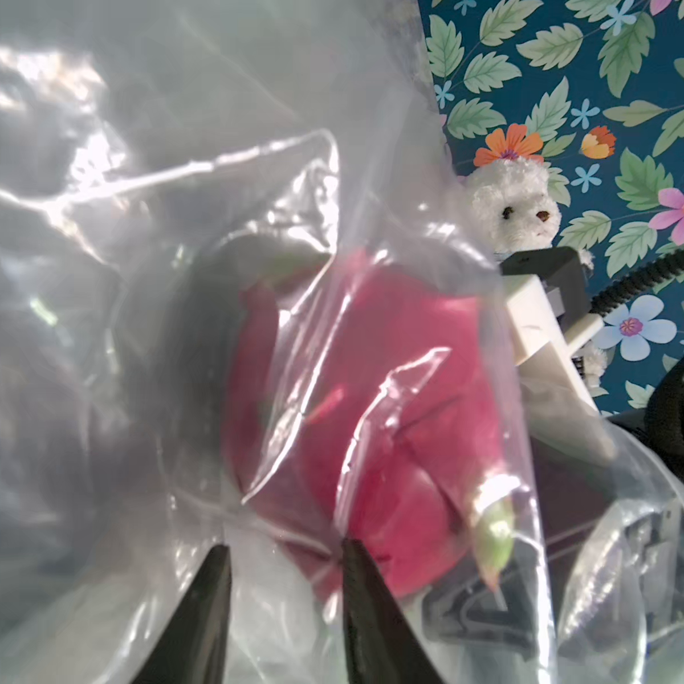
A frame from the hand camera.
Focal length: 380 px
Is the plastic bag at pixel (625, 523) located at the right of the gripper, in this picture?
yes
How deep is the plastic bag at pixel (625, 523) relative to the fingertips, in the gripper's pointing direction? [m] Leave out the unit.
0.020
